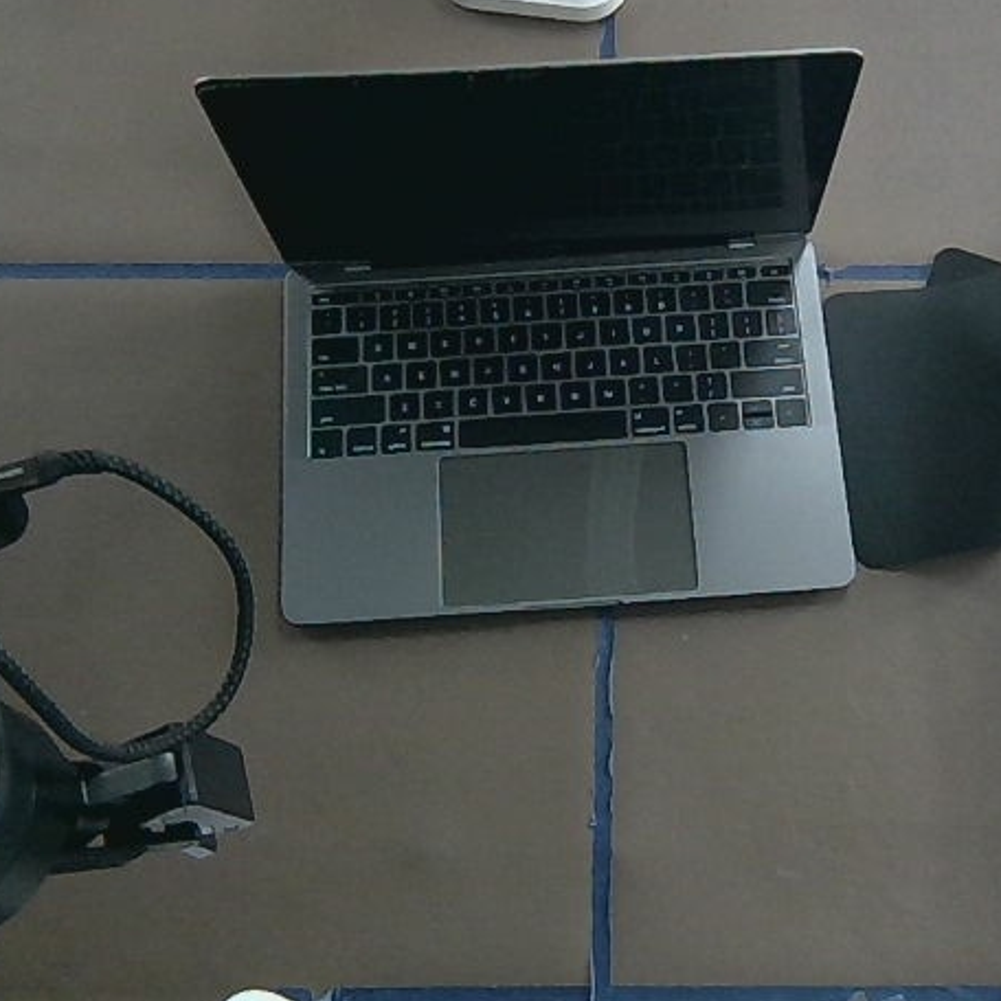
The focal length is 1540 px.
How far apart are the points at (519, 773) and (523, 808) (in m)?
0.018
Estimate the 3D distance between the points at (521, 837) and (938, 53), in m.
0.534
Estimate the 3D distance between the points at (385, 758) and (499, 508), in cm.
14.5
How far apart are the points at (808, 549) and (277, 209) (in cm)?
36.9
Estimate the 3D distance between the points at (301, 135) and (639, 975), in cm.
50.9
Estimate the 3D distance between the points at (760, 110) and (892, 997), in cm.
49.7
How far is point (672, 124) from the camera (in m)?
0.903
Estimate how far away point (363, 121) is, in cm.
89.9
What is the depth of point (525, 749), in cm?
79.9
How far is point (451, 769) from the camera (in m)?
0.794
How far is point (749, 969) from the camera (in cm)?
76.3
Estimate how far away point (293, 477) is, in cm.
84.8
